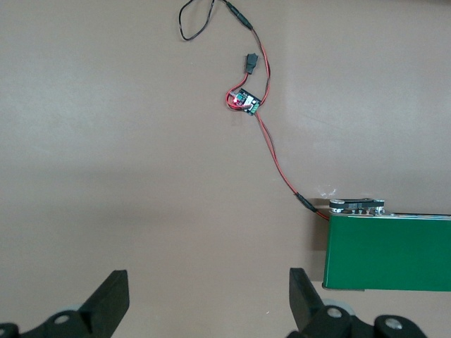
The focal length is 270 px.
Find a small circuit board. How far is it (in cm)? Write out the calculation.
Position in the image: (244, 98)
Edge pixels: (236, 94), (256, 108)
Span in the image = √((256 − 236)² + (108 − 94)²) = 24 px
Real span ≈ 5.0 cm
Distance from the camera = focal length × real span / span in the image = 270 × 5.0 / 24 = 56.2 cm
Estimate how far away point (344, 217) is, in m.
0.52
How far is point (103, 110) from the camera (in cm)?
55.1
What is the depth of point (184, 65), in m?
0.54
